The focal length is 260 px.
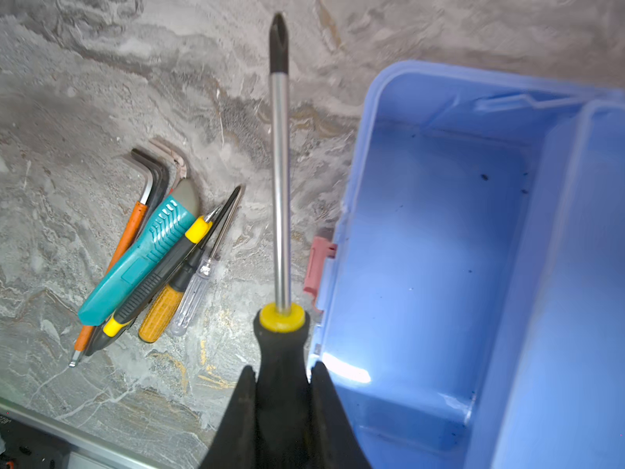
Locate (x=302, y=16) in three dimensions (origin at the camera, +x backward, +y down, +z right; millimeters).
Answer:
(-234, -184, -10)

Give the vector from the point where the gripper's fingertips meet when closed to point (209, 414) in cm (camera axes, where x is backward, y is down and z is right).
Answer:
(-15.5, 11.7, -8.8)

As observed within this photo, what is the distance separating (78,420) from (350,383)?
0.290 metres

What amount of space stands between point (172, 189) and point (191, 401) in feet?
0.645

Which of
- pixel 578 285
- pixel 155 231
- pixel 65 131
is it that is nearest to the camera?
pixel 578 285

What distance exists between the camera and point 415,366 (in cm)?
24.5

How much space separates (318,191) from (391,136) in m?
0.076

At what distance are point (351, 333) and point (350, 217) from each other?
0.120 metres

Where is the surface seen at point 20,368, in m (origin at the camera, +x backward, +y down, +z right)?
(-0.248, 0.140, -0.323)

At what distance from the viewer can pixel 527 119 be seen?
19.6 cm

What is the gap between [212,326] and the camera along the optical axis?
0.805 feet

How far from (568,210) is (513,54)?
148 millimetres

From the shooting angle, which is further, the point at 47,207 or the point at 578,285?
the point at 47,207

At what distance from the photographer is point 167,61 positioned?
235 mm

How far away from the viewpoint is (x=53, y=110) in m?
0.237

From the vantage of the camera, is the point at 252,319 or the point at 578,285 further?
the point at 252,319

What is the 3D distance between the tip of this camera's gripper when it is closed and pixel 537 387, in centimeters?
15.6

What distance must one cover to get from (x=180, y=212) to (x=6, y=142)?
227 mm

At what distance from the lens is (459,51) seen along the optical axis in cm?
23.7

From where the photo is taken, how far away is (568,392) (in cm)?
16.4

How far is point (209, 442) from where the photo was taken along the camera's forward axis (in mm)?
250

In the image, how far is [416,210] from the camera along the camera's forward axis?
0.785ft

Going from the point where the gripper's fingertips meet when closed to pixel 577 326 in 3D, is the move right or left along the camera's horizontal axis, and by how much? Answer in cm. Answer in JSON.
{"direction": "right", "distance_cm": 15.4}

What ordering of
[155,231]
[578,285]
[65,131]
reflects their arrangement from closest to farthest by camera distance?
[578,285] → [155,231] → [65,131]

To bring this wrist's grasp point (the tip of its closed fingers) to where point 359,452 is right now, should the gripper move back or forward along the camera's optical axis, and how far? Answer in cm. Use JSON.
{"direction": "back", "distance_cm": 3.2}

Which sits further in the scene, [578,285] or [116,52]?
[116,52]

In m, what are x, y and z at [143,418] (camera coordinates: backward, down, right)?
(-0.249, 0.177, -0.174)
